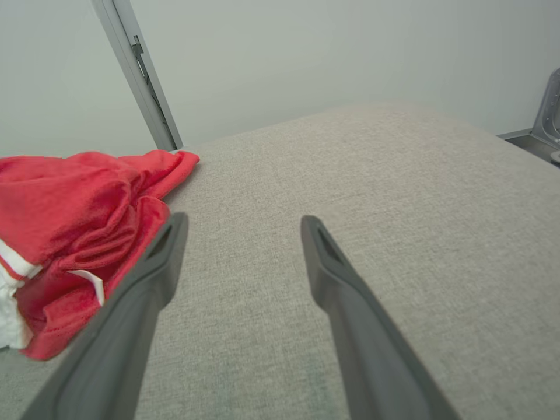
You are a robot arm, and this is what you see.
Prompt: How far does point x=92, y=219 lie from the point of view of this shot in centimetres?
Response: 18.6 centimetres

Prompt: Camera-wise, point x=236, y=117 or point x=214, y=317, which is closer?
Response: Point x=214, y=317

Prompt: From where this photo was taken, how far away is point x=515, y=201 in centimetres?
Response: 23.2 centimetres

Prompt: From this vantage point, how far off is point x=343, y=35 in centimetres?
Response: 61.9 centimetres

